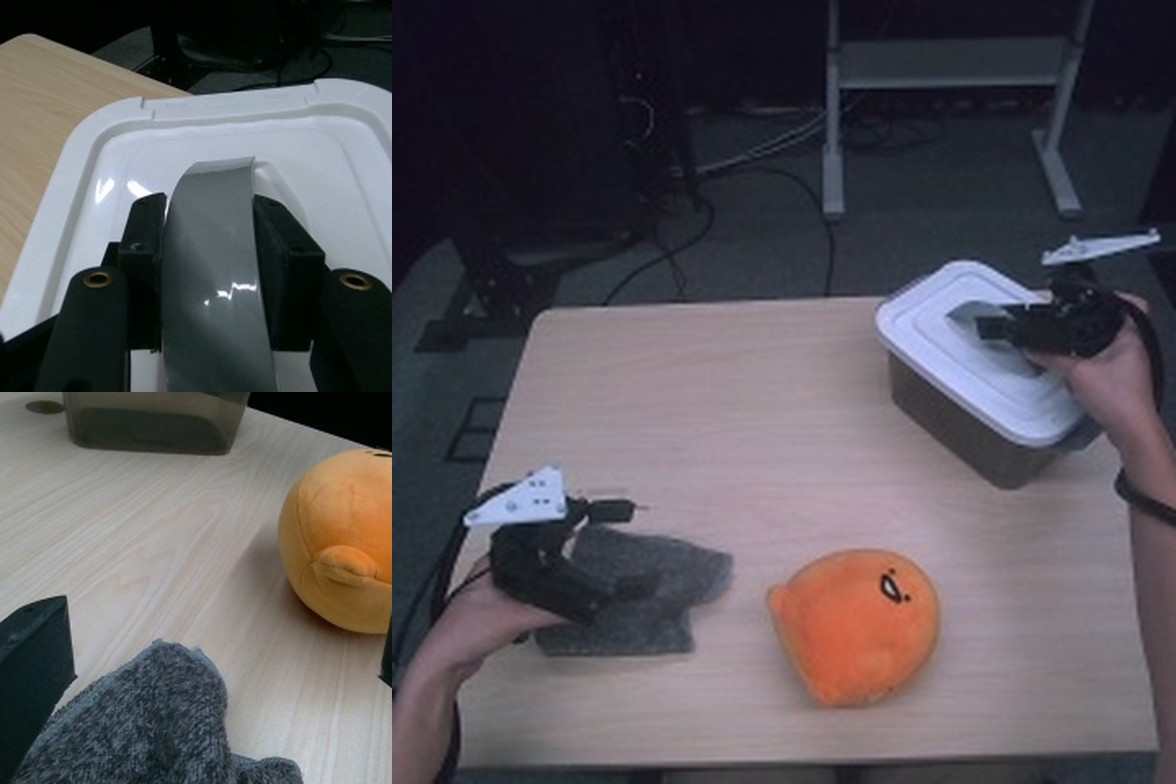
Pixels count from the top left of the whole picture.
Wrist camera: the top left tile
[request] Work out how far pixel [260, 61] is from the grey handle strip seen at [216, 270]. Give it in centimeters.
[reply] Around 170.1cm.
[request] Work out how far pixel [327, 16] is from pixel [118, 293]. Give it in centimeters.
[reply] Around 199.5cm.
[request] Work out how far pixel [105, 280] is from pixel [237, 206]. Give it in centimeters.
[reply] Around 3.8cm.
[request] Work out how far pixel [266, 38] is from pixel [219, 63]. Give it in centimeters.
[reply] Around 24.3cm.
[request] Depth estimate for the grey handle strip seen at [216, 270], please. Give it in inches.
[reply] Estimated at 3.2in.
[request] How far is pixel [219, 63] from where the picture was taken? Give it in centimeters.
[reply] That's 167.8cm.
